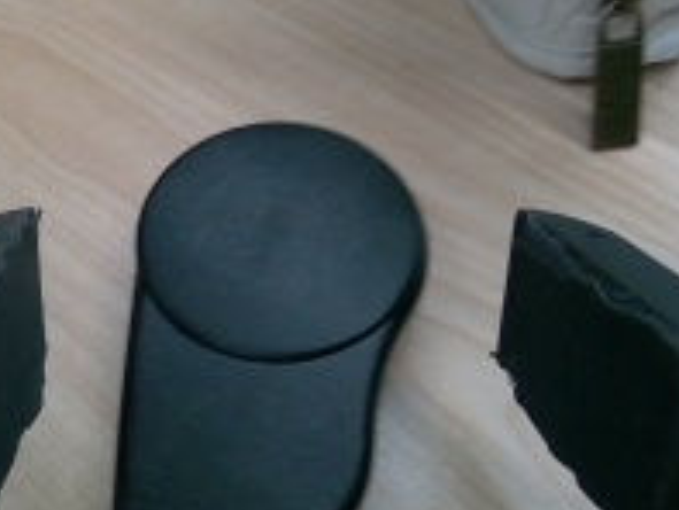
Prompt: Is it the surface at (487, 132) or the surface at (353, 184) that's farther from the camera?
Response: My answer is the surface at (487, 132).

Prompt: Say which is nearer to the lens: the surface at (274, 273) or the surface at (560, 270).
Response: Should be the surface at (560, 270).

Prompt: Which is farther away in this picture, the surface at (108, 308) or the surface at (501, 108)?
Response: That would be the surface at (501, 108).

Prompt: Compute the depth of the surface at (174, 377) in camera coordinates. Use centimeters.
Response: Somewhere near 11.2 cm.

